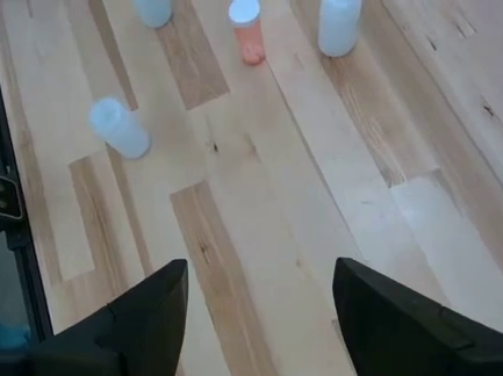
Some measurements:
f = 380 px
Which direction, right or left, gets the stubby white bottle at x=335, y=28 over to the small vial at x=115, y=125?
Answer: left
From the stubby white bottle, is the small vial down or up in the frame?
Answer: down
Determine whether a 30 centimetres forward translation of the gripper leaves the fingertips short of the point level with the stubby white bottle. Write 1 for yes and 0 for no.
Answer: 0
